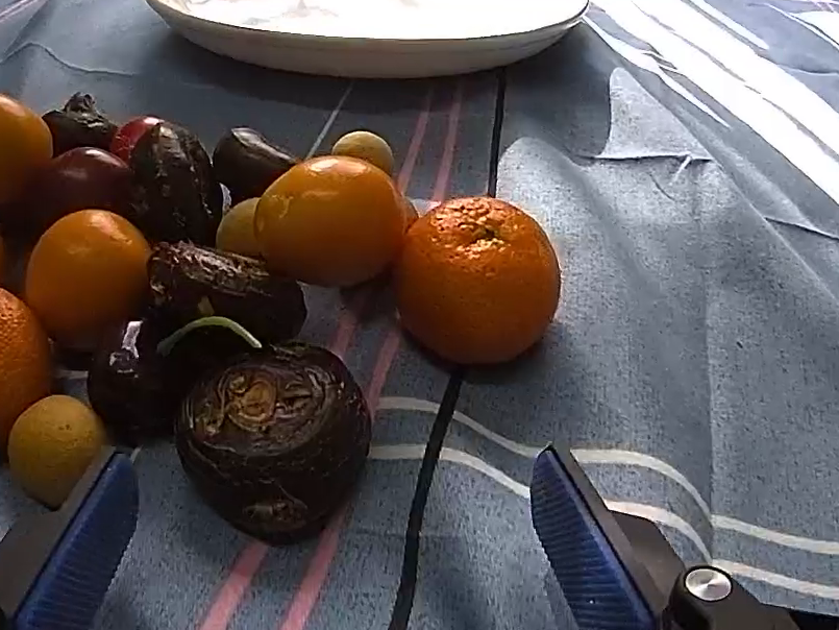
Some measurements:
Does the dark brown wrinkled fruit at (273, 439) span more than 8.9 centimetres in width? No
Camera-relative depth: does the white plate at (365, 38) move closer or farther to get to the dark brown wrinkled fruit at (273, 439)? Closer
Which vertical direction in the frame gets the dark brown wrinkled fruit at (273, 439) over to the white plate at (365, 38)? Up
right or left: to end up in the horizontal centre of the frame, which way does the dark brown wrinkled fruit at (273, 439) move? Right
